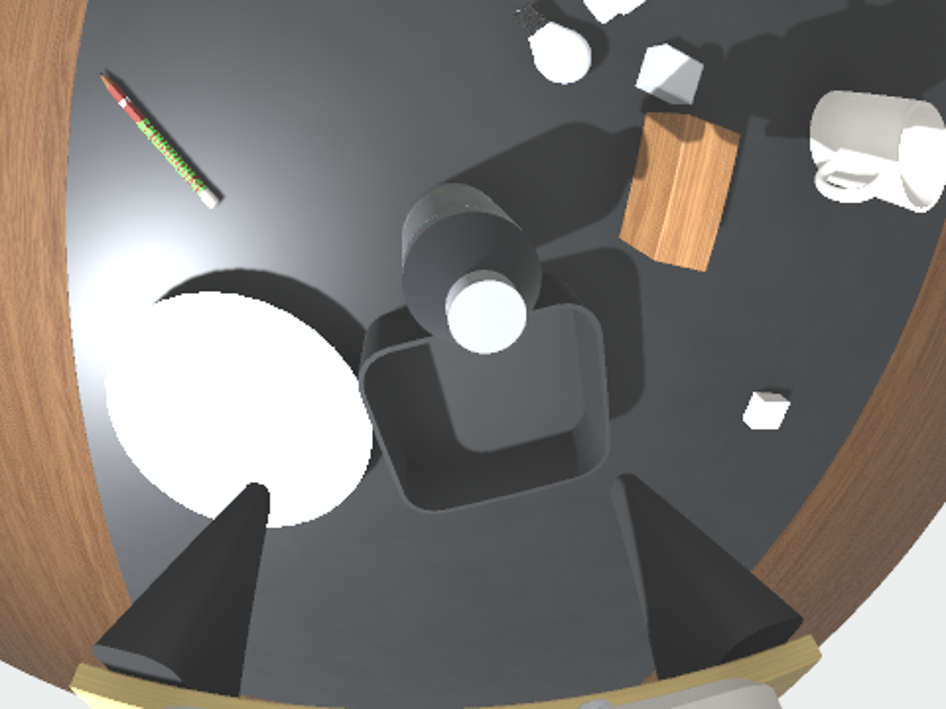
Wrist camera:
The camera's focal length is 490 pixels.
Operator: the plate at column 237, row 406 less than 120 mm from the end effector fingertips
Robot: No
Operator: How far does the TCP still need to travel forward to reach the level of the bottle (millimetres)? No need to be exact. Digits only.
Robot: 103
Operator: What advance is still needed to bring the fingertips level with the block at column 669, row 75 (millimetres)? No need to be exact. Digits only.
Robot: 200
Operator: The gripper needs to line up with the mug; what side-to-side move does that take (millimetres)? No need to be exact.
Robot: 303 to the right
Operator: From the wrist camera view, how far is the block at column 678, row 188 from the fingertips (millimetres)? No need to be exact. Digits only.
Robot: 232
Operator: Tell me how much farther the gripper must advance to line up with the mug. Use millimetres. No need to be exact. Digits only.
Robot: 164
